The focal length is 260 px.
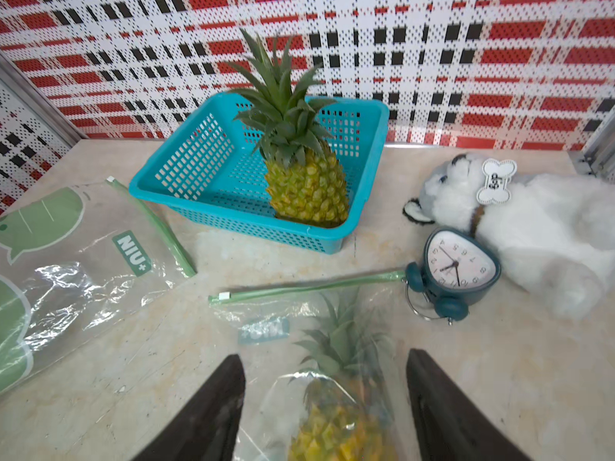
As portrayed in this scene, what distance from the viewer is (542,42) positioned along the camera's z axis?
0.35 meters

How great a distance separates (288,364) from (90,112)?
0.77 metres

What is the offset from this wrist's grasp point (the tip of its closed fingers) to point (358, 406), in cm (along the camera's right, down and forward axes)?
(3.8, 9.3, 12.7)

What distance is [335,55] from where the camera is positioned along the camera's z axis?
45.2 cm

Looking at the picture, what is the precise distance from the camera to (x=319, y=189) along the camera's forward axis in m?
0.32

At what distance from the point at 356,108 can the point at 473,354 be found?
374 millimetres

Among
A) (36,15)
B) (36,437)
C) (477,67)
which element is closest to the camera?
(36,437)

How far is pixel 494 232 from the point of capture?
0.29m

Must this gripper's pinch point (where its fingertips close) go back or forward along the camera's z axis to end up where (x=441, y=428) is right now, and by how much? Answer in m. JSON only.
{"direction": "back", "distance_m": 0.026}

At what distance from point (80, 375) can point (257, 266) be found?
26.3 centimetres

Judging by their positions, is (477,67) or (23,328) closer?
(23,328)

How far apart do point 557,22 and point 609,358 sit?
410 millimetres

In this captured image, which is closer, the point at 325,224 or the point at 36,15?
the point at 325,224

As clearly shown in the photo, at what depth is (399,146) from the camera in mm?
505

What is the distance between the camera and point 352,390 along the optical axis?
233mm

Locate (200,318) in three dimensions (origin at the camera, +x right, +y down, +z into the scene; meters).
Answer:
(-0.152, 0.118, 0.383)

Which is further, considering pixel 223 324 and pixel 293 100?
pixel 223 324

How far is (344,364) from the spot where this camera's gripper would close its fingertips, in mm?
171

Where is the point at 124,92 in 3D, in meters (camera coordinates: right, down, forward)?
(-0.419, -0.298, 0.617)

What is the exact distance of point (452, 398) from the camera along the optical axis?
68 mm

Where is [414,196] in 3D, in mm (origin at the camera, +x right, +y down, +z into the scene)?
(185, -54, 430)

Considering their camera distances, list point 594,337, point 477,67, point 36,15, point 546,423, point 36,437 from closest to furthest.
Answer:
point 546,423, point 594,337, point 36,437, point 477,67, point 36,15

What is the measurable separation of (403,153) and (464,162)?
0.19 m

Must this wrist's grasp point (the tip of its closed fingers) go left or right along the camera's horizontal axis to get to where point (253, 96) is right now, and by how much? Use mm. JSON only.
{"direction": "left", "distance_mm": 61}

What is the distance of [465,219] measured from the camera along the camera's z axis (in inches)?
12.71

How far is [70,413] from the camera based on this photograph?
0.34 meters

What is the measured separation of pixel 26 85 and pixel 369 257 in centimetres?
85.9
